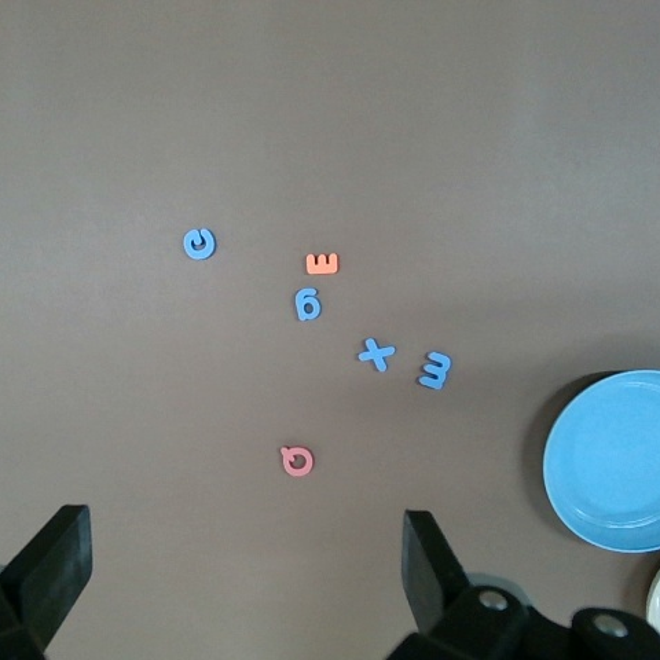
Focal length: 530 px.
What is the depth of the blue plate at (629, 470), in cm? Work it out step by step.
True size: about 19.4 cm
Opposite edges: (629, 371), (629, 552)
Apparent size = 552 - 371 = 181 px
Distance from the camera = focal length * true size / apparent size = 530 * 19.4 / 181 = 56.8 cm
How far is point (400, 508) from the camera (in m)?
0.589
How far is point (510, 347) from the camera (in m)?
0.566
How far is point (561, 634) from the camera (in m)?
0.102
